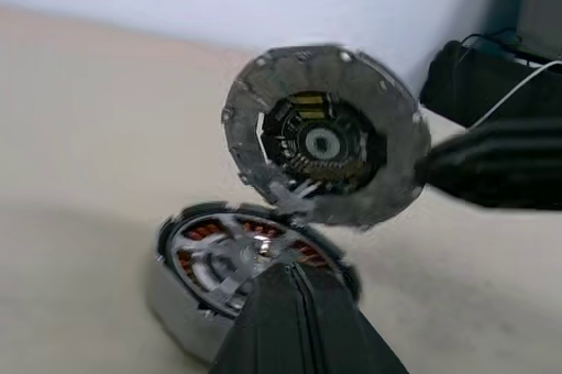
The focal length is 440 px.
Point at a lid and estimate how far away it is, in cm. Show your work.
Location: (328, 134)
Opposite edges: (224, 124), (430, 144)
Size in pixels = √((430 - 224)² + (144 - 124)²) = 207 px
Real size ≈ 7.8 cm
Depth = focal length × real size / size in pixels = 440 × 7.8 / 207 = 16.6 cm
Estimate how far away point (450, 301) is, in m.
0.26
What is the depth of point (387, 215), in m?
0.16
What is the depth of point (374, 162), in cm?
15.5
